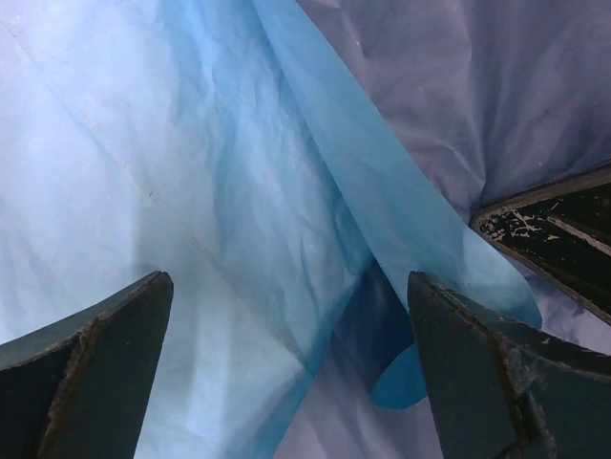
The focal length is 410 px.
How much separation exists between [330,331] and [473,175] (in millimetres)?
98

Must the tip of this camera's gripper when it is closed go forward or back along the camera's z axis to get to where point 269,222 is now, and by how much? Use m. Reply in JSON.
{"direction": "forward", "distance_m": 0.025}

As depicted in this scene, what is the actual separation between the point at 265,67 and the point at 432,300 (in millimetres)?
117

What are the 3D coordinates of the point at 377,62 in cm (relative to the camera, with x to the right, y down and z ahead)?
(3.3, -7.6, 18.8)

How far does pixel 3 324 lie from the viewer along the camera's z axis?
5.60 inches

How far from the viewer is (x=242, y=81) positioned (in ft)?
0.56

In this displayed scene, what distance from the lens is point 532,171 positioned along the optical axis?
0.21 m

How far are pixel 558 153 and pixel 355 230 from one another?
115mm

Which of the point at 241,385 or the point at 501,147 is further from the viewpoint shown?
the point at 501,147

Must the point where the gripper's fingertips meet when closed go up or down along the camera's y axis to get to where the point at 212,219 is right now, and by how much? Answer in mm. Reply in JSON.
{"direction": "up", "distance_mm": 23}

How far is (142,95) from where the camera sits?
0.16 meters

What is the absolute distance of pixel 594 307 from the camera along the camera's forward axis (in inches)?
6.26

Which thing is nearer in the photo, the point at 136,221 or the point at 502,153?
the point at 136,221

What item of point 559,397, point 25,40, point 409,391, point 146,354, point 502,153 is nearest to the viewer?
point 559,397

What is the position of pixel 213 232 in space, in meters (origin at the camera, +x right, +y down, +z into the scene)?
(-0.038, 0.001, 0.168)

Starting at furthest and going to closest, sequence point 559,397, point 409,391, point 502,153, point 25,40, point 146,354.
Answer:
point 502,153, point 409,391, point 25,40, point 146,354, point 559,397

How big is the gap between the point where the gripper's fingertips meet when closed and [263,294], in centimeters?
2.7

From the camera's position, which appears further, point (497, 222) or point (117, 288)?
point (497, 222)

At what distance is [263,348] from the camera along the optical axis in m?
0.17

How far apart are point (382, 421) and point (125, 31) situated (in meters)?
0.20

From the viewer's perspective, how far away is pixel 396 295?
0.592ft

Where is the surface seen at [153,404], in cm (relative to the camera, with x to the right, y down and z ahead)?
(-6.0, 6.9, 15.8)

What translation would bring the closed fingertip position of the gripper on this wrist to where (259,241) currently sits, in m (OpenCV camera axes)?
(-0.013, -0.014, 0.024)

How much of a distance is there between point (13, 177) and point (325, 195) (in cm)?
12.0

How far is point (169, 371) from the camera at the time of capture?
159mm

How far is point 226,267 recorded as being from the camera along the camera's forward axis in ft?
0.56

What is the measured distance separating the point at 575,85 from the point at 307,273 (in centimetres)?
16.9
